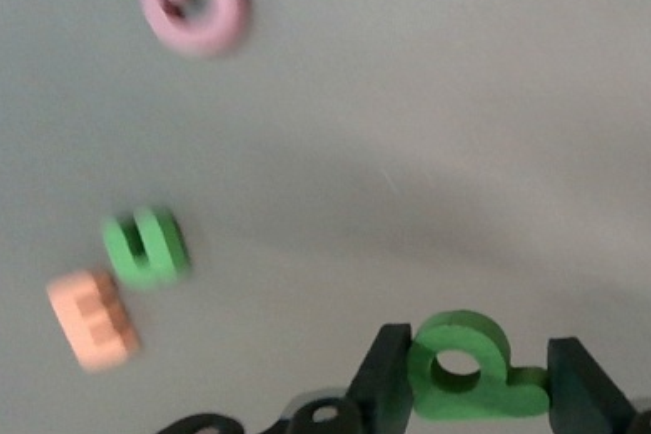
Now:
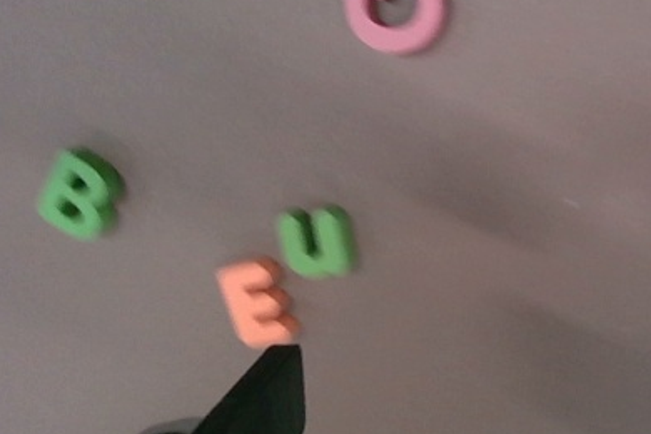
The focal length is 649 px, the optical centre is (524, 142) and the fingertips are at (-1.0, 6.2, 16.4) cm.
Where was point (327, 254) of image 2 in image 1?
[154, 259]
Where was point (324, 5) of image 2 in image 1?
[119, 6]
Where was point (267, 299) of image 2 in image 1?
[105, 312]
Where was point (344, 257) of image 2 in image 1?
[172, 262]
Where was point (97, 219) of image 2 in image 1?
out of view
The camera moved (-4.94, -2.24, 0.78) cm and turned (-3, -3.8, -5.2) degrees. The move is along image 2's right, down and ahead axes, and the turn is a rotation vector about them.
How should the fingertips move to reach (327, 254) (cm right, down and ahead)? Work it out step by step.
In image 1: (154, 259)
Lens distortion: small
Corrected for the turn = (154, 259) rotated by (3, 3.8, 5.2) degrees = (204, 190)
Shift in x = 204 - 327 = -123 px
Pixels from centre = 204 - 524 = -320 px
Depth = (focal length * move right - pixels from centre * move ahead) / shift = (649 * (-4.94) - (-320) * 0.78) / (-123) = (-3206.06 - (-249.6)) / (-123) = -2956.46 / (-123) = 24.0 cm
Right of the camera = (x - centre x) * depth / focal length = (327 - 524) * 24.0 / 649 = -7.3 cm
Down from the camera = (y - centre y) * depth / focal length = (254 - 142) * 24.0 / 649 = 4.1 cm
Offset = (right, down, depth) - fingertips = (-7.3, 4.1, 24.0) - (-1.0, 6.2, 16.4) = (-6.3, -2.1, 7.6) cm
Between the fingers? no
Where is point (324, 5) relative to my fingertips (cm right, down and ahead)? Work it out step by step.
In image 1: (119, 6)
Lens distortion: small
Corrected for the turn = (119, 6) rotated by (3, 3.8, 5.2) degrees = (186, -58)
Shift in x = 186 - 324 = -138 px
Pixels from centre = 186 - 524 = -338 px
Depth = (focal length * move right - pixels from centre * move ahead) / shift = (649 * (-4.94) - (-338) * 0.78) / (-138) = (-3206.06 - (-263.64)) / (-138) = -2942.42 / (-138) = 21.3 cm
Right of the camera = (x - centre x) * depth / focal length = (324 - 524) * 21.3 / 649 = -6.6 cm
Down from the camera = (y - centre y) * depth / focal length = (5 - 142) * 21.3 / 649 = -4.5 cm
Offset = (right, down, depth) - fingertips = (-6.6, -4.5, 21.3) - (-1.0, 6.2, 16.4) = (-5.6, -10.7, 4.9) cm
Between the fingers? no
